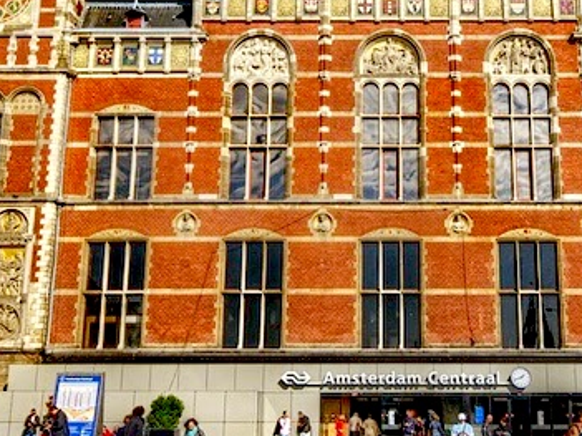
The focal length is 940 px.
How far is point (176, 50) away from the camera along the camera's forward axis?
116 feet

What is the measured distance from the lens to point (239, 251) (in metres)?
33.7

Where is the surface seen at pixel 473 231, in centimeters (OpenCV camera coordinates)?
(645, 45, 3282)

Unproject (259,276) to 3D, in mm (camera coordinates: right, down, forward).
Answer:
(-1032, 1973, 33448)

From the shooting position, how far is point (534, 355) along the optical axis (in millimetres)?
31459

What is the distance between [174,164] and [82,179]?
3.35 metres

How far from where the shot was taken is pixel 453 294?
32.5 metres

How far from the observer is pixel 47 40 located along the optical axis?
35405 millimetres

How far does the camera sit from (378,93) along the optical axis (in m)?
34.6

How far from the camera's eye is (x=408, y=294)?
32.8 metres

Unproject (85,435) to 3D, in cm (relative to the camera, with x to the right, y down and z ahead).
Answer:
(-580, 614, 2839)

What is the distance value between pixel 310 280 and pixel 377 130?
6.04 meters

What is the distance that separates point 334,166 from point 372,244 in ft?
10.4

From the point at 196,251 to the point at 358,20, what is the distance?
34.2ft

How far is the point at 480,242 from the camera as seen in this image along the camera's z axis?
107 feet

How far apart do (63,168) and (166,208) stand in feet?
13.5

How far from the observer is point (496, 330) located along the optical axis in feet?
106

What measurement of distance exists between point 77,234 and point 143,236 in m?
2.36
